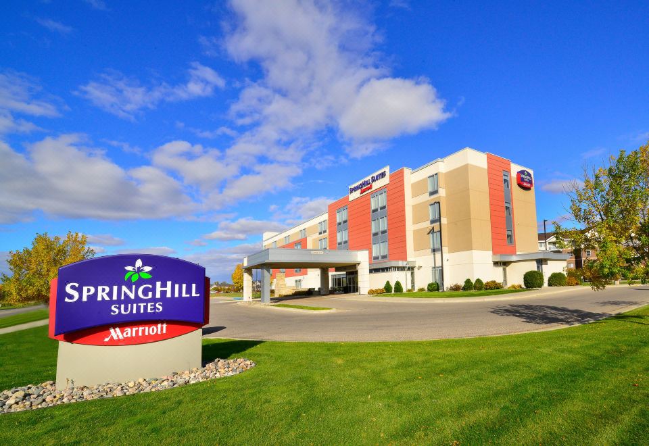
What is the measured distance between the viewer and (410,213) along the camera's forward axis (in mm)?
45969

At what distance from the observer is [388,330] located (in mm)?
14391

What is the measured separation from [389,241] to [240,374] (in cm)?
4122

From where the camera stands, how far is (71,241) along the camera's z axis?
103ft

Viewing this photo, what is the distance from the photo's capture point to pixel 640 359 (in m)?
7.38

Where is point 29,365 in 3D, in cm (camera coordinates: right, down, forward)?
(-834, 404, 1006)

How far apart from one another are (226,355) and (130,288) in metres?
3.72

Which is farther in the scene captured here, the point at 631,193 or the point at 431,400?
the point at 631,193

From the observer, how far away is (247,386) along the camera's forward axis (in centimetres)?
699

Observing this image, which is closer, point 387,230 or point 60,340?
point 60,340

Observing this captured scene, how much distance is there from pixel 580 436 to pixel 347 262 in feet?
119

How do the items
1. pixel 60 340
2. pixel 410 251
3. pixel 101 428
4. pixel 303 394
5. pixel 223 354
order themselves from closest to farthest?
1. pixel 101 428
2. pixel 303 394
3. pixel 60 340
4. pixel 223 354
5. pixel 410 251

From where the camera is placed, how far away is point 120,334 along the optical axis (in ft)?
25.9

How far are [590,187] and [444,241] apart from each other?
29.7 metres

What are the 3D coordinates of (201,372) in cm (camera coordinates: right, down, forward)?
(-287, 348, 827)

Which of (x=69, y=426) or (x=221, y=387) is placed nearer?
(x=69, y=426)

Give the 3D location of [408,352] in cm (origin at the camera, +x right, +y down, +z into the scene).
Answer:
(224, 345, 949)

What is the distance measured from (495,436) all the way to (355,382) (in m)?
2.95

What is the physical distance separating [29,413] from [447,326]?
13.4 meters

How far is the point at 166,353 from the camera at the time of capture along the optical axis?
27.1ft

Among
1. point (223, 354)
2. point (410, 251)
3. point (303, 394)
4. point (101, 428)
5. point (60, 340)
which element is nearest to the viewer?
point (101, 428)

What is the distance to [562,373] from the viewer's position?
677 centimetres

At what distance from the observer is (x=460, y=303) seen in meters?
26.1
